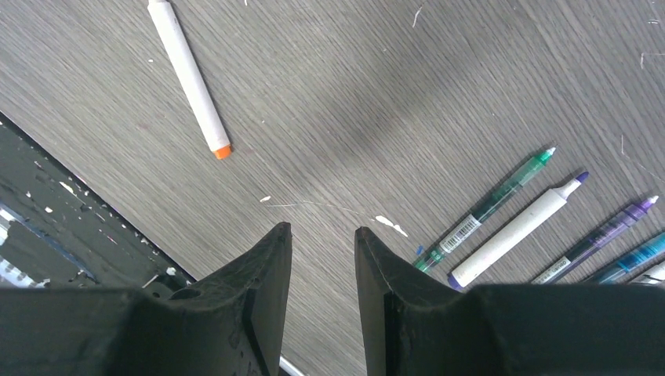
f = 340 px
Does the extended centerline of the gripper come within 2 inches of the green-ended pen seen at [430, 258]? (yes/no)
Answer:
No.
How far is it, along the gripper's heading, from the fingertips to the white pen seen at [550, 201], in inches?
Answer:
1.9 inches.
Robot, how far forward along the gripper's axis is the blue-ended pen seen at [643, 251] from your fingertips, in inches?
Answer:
1.2 inches.
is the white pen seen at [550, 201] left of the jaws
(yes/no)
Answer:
No.
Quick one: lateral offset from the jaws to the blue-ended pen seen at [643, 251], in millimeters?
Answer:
211 millimeters to the right.
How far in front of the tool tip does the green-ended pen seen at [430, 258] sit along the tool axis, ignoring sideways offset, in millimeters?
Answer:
34 millimeters.
